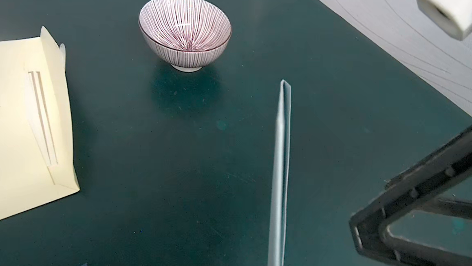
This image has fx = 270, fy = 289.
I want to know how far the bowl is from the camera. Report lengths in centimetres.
It's roughly 38.8cm from the lens.

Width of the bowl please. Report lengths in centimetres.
I'd estimate 11.5cm.

